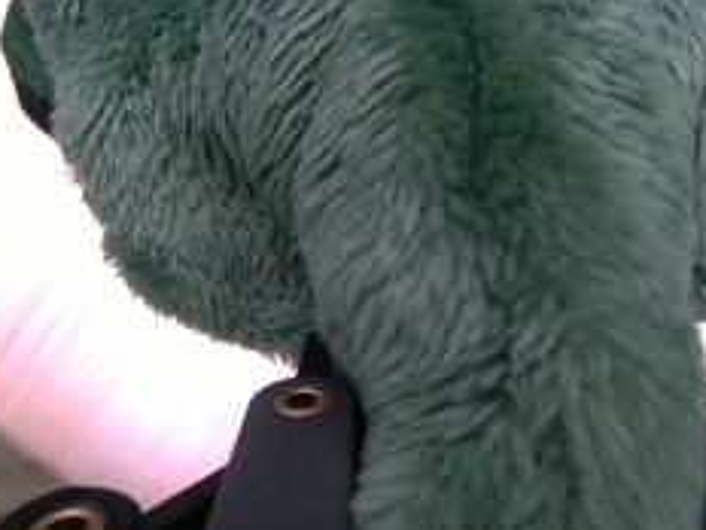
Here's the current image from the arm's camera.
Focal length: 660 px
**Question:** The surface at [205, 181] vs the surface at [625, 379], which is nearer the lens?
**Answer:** surface at [625, 379]

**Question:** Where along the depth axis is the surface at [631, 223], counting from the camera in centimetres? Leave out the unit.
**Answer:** 6.6

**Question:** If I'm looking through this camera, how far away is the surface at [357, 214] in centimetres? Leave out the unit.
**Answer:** 7.4

